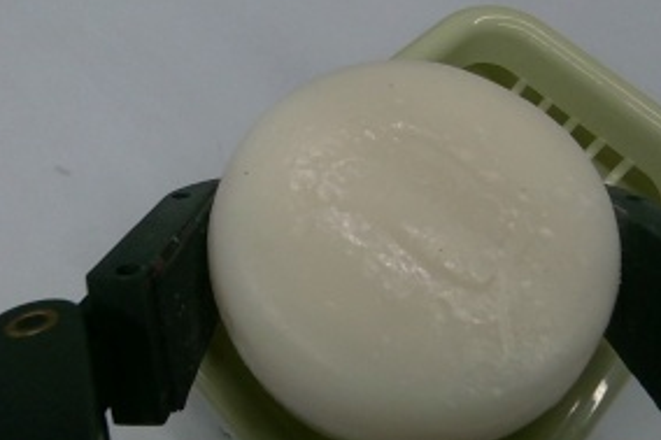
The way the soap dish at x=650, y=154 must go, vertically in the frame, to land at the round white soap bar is down.
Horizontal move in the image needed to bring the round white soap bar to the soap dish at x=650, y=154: right.
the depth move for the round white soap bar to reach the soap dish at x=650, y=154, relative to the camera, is farther
